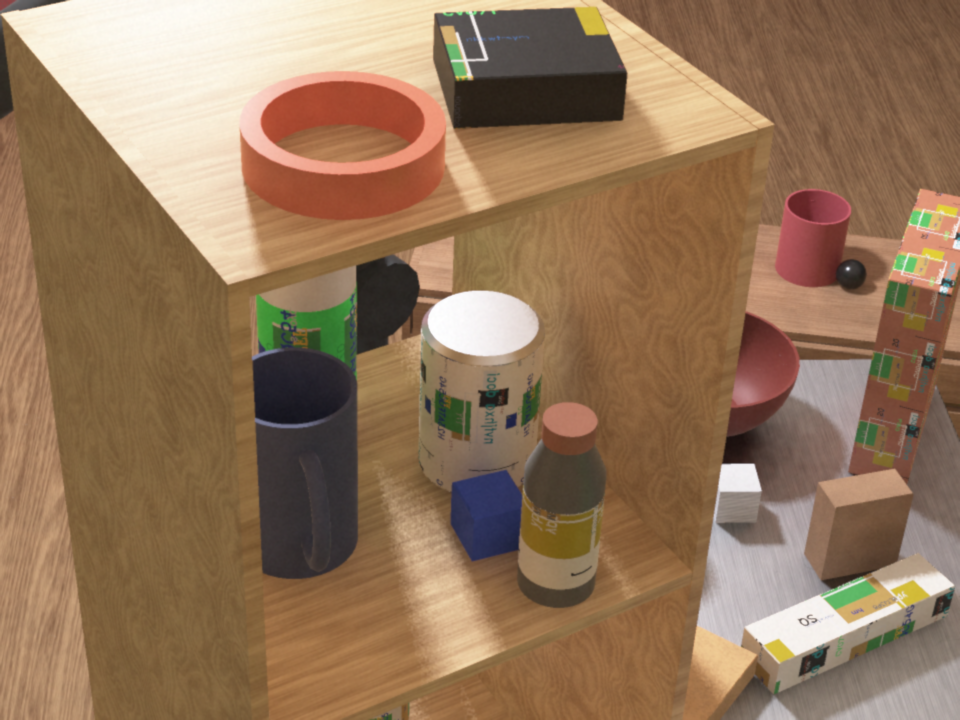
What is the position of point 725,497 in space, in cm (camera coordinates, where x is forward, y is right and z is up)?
(156.3, 21.1, -11.8)

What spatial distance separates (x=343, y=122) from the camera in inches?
34.91

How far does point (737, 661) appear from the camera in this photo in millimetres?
1418

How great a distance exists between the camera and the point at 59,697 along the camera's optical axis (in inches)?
96.43

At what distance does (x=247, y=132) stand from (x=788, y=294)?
5.895ft

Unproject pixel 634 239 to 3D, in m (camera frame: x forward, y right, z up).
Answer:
(1.029, 0.087, 0.068)

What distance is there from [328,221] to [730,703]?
72.4 centimetres

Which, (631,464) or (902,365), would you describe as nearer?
(631,464)

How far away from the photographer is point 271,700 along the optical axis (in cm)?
98.8

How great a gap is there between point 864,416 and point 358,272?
0.462 meters

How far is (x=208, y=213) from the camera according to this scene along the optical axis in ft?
2.689

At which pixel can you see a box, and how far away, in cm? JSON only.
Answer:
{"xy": [910, 338], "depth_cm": 153.8}

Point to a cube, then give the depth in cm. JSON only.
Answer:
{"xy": [737, 494], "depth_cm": 156.2}

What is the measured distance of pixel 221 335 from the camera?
802 millimetres

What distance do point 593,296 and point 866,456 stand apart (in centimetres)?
61.6

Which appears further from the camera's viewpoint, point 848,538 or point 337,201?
point 848,538

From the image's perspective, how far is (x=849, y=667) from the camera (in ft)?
4.757

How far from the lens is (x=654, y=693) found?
1167 mm

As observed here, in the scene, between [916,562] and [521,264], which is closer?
[521,264]
